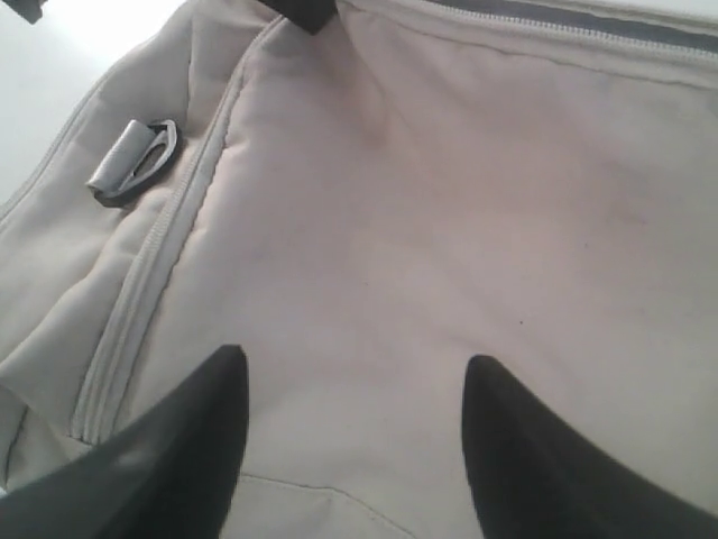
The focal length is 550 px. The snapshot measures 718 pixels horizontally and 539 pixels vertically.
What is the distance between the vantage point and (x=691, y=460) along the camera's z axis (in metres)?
0.22

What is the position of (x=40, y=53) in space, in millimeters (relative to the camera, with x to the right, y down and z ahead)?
(-290, -176, 511)

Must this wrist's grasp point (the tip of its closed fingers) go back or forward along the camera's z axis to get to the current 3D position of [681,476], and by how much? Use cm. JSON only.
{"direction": "forward", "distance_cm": 9.6}

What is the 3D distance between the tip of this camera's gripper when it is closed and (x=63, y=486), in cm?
6.3

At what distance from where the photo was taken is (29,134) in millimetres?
468

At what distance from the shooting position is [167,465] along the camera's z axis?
2.90 inches

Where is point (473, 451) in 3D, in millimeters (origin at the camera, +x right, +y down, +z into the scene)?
(23, 40, 109)

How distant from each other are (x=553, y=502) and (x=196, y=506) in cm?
5.3

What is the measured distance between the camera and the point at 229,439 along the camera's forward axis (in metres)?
0.10

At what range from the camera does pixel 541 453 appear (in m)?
0.08

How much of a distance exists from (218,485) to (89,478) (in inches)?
1.33

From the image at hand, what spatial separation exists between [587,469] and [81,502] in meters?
0.06

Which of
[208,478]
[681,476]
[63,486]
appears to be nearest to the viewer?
[63,486]

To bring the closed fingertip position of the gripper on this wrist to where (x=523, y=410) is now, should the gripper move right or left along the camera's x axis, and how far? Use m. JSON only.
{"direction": "right", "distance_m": 0.028}

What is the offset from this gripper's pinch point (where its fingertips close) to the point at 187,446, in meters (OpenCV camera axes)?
(-0.024, -0.003, -0.039)

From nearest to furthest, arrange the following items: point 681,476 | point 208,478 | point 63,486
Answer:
point 63,486 < point 208,478 < point 681,476

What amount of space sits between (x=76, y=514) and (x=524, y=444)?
0.06m

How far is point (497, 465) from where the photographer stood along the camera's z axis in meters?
0.10

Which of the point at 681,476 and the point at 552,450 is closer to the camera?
the point at 552,450

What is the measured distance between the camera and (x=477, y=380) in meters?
0.11

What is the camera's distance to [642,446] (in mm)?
221

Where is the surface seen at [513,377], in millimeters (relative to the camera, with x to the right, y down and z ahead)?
(29, 24, 103)

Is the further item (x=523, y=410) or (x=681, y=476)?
(x=681, y=476)

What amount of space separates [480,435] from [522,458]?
20 mm

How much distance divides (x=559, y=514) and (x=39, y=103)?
21.02 inches

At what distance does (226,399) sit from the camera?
0.10 m
